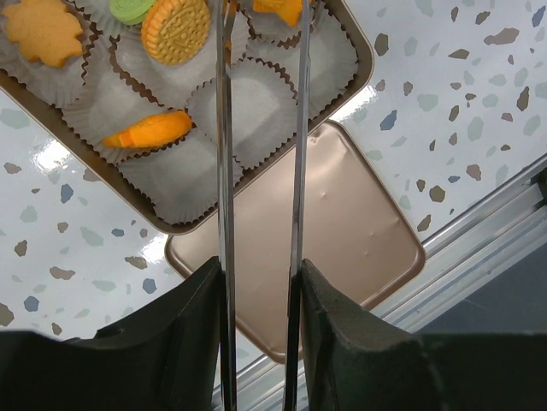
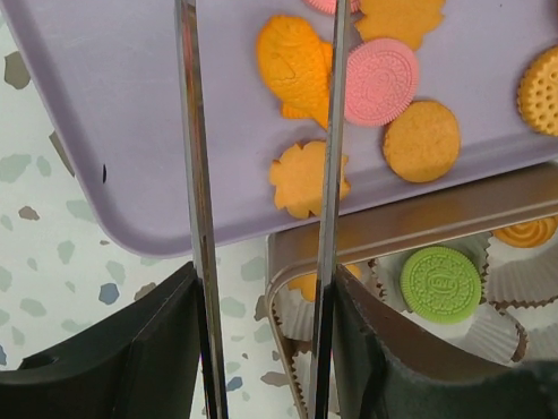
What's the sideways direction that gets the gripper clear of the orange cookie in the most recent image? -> Left.
